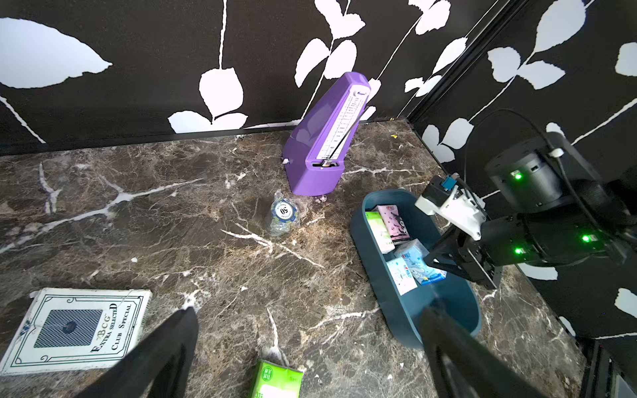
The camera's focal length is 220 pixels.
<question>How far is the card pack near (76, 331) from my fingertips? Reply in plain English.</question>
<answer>It's 0.26 m.</answer>
